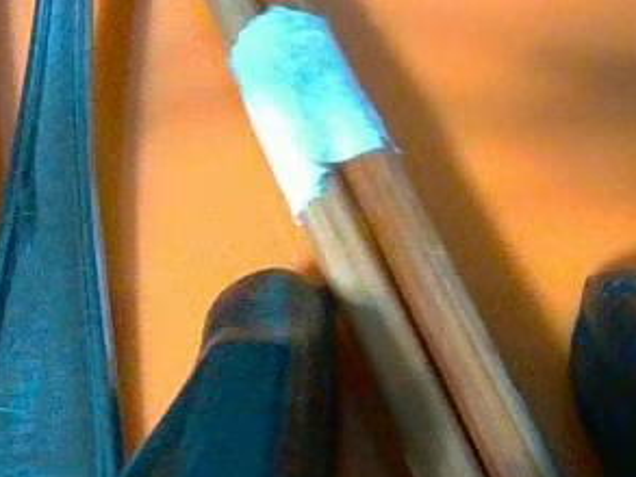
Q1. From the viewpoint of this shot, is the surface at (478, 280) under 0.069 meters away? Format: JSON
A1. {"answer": false}

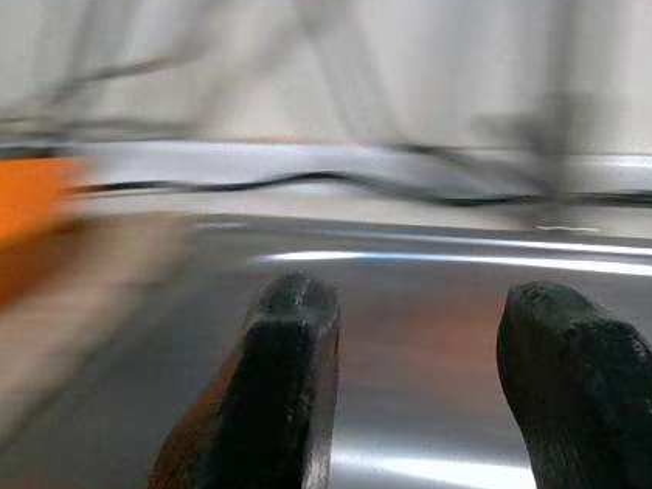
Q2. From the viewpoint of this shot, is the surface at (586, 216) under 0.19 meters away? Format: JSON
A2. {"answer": false}

